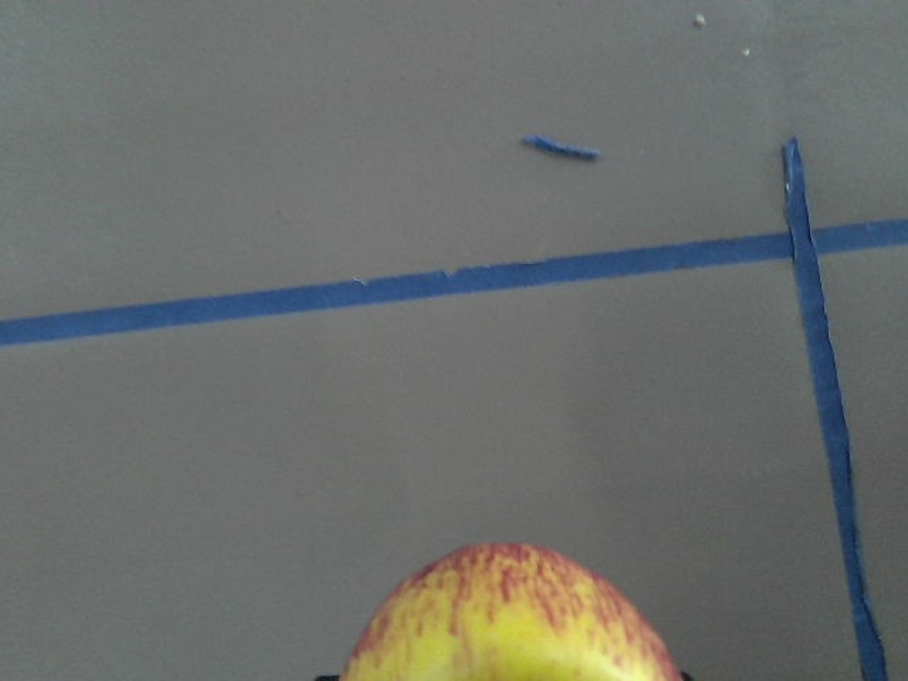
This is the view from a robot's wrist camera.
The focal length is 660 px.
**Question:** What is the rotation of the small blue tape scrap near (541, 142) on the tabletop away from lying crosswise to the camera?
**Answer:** about 17°

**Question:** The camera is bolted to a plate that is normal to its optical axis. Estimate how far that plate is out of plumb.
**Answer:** about 84°

